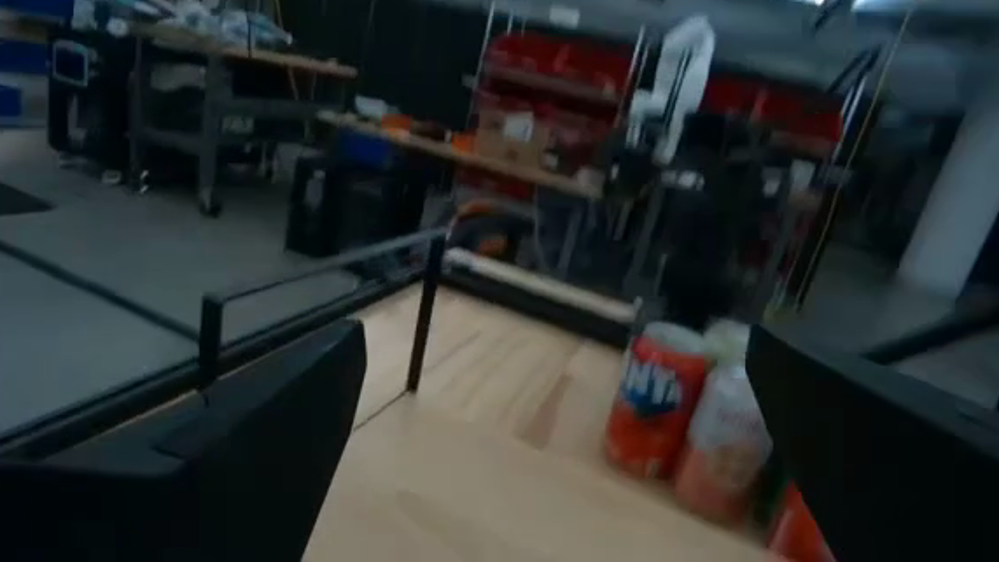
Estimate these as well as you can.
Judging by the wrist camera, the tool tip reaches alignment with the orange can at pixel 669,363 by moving down.
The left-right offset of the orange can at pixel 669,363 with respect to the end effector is 116 millimetres right.
